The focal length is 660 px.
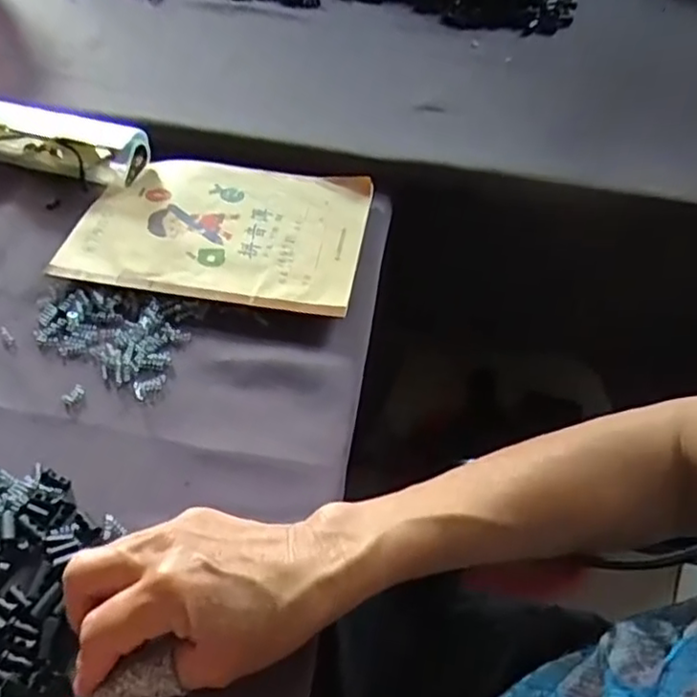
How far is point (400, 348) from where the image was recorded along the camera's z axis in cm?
77.3

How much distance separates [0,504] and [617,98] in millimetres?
890

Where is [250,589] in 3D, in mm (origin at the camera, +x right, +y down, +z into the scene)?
(-42, 102, 280)

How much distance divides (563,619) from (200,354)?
28.9 cm

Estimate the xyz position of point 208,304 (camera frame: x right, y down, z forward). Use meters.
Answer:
(-0.096, -0.030, 0.450)

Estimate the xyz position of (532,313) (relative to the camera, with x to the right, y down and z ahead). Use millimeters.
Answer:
(192, -36, 689)

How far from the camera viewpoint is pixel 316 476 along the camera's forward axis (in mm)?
380

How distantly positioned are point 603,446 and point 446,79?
0.507 m

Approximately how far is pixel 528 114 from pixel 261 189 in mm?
463

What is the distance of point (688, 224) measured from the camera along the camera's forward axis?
1.791 feet

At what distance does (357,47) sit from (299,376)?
0.440 meters

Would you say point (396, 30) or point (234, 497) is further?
point (396, 30)

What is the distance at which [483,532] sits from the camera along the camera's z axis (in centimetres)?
32.7

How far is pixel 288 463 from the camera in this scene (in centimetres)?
38.1

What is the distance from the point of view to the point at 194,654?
279mm

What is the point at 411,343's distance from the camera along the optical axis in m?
0.764

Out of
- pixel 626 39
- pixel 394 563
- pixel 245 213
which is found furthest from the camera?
pixel 626 39

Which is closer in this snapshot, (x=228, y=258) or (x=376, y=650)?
(x=376, y=650)

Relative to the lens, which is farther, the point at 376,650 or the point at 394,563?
the point at 376,650

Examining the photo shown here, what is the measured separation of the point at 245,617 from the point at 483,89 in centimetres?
64.6

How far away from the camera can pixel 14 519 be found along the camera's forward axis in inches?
13.70

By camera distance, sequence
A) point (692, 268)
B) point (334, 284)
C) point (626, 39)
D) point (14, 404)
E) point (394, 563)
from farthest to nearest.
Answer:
1. point (626, 39)
2. point (692, 268)
3. point (334, 284)
4. point (14, 404)
5. point (394, 563)

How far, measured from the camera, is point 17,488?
361 mm
